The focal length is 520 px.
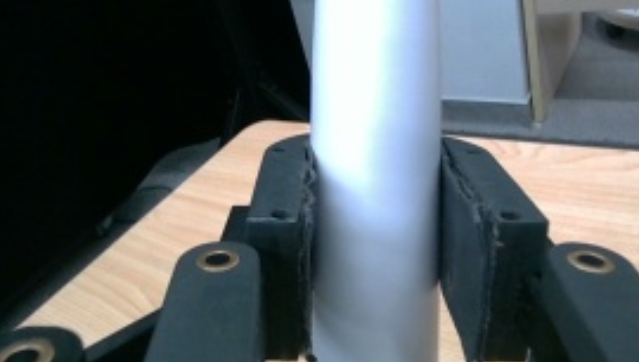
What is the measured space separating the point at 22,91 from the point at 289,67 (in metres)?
0.774

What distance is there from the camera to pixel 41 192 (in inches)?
36.64

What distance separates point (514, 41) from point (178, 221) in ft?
3.771

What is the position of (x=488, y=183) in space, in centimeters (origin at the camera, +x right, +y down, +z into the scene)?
(2.7, 0.0, 8.3)

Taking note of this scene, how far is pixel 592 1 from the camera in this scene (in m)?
1.173

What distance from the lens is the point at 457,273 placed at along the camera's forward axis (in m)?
0.085

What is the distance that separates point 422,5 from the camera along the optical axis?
0.086m

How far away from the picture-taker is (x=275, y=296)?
7.7cm

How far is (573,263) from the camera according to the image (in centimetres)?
6.9

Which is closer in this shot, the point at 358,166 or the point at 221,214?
the point at 358,166

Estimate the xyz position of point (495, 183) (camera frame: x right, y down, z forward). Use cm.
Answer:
(2.9, 0.0, 8.3)

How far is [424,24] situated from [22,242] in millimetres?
990

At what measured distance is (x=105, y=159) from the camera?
1040mm

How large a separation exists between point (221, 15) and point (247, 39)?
0.110 meters

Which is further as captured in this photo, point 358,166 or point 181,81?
point 181,81

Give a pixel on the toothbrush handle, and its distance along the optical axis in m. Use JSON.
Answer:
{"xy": [377, 171], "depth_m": 0.088}

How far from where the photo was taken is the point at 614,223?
12.52 inches

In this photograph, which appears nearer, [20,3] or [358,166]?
[358,166]
